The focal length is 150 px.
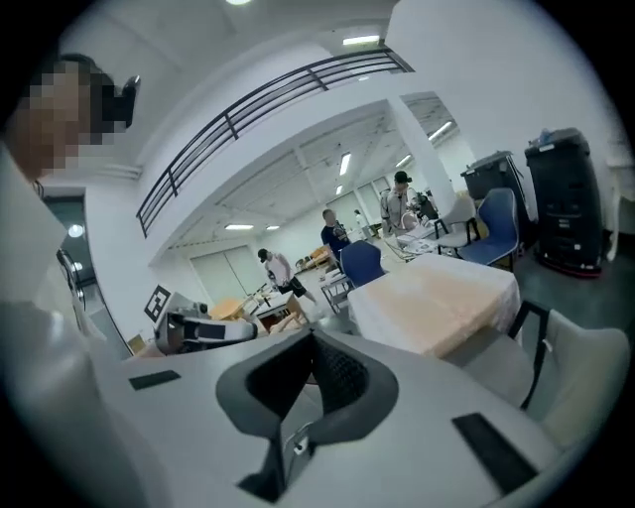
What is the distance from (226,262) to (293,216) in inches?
115.24

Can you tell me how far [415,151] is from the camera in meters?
1.54

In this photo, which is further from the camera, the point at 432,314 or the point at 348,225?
the point at 348,225

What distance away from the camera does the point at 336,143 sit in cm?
252.4

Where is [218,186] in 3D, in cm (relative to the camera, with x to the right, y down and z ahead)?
(-133.4, -101.7, 178.0)

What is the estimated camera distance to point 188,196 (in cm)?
185.7

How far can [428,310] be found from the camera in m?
0.45

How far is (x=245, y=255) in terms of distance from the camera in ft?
19.20

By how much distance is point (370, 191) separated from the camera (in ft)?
16.39

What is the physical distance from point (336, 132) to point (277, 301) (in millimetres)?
3038

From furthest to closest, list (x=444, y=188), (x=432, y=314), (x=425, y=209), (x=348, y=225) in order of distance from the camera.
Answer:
1. (x=348, y=225)
2. (x=425, y=209)
3. (x=444, y=188)
4. (x=432, y=314)

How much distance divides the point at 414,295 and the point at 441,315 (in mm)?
180

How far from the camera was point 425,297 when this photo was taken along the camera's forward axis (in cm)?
52.2

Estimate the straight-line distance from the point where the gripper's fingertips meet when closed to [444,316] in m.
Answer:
0.54

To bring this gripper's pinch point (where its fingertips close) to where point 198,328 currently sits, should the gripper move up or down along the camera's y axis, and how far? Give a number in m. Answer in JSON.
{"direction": "down", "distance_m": 0.047}

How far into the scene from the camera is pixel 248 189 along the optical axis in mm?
2729

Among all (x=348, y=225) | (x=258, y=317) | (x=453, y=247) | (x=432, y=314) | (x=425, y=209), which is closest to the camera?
(x=432, y=314)

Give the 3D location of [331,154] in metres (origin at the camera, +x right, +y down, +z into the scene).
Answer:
(0.392, -2.277, 2.880)

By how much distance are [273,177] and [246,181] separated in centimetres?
58.0

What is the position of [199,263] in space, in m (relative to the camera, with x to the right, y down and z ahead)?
(-3.428, 0.150, 3.883)

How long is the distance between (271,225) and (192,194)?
10.478 feet

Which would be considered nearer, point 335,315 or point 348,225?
point 335,315

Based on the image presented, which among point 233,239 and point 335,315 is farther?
point 233,239

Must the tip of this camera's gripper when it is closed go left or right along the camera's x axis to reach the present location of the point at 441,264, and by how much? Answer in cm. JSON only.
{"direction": "right", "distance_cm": 67.6}

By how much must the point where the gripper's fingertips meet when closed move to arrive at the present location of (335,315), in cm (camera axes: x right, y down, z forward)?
(31.5, 74.3, 191.3)

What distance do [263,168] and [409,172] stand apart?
17.906 feet

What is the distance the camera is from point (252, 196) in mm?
3156
